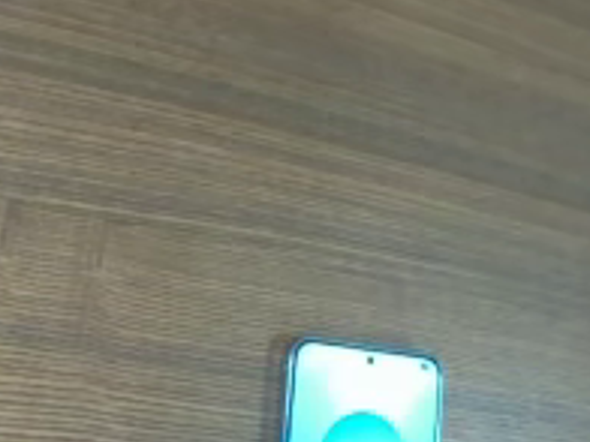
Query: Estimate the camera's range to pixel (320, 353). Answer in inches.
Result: 15.1in.
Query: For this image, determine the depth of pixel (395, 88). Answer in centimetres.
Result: 43.2cm.
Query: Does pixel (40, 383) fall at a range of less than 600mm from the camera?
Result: Yes.
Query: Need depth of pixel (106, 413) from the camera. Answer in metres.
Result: 0.346m.
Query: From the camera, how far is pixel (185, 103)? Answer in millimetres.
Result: 382mm.
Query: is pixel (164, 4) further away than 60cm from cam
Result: No.
